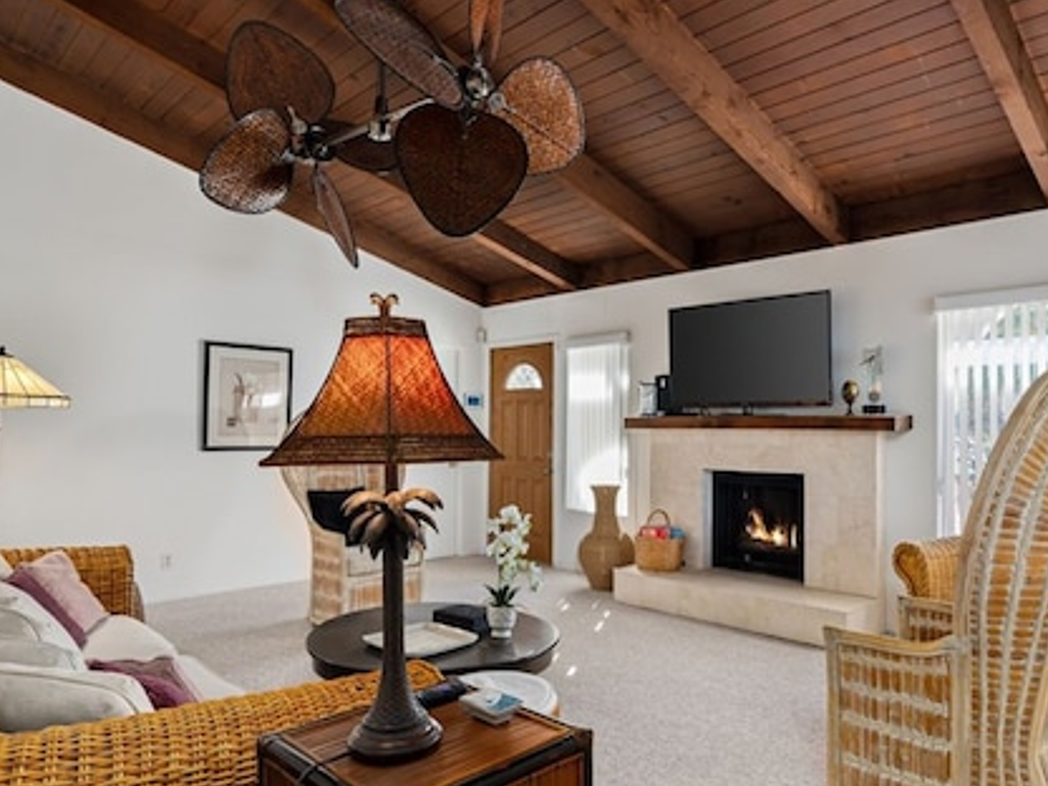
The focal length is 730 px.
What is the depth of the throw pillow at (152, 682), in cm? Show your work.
Edge pixels: (87, 662), (197, 700)
Real size ≈ 33.2 cm
Size in pixels = √((197 - 87)² + (700 - 662)²) = 116 px
Depth = focal length · real size / size in pixels = 730 · 33.2 / 116 = 208.9 cm
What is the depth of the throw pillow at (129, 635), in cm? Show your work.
Edge pixels: (81, 649), (176, 648)
Real size ≈ 32.9 cm
Size in pixels = √((176 - 81)² + (649 - 648)²) = 95 px
Depth = focal length · real size / size in pixels = 730 · 32.9 / 95 = 252.8 cm
